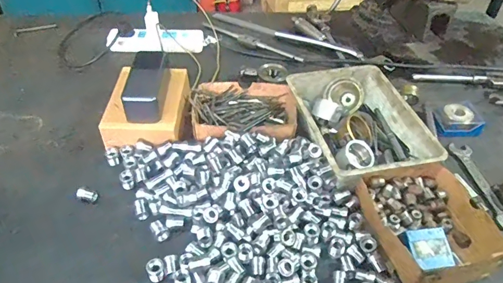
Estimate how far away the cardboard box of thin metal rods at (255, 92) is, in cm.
68.4
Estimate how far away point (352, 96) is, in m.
0.622
